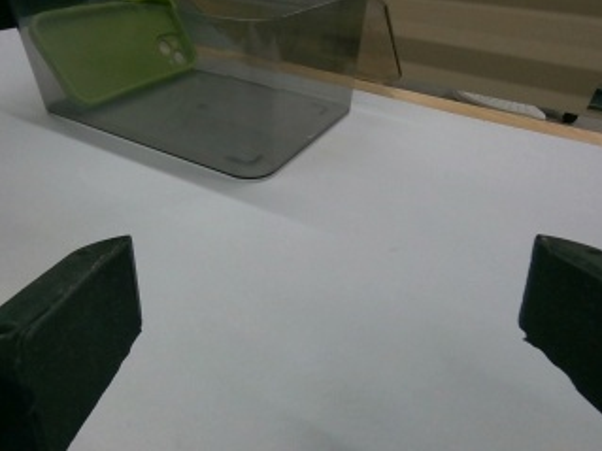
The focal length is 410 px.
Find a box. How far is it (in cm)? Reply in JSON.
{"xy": [210, 78], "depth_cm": 23.6}
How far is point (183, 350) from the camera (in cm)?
16.6
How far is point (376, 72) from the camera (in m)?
0.437
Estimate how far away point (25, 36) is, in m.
0.302
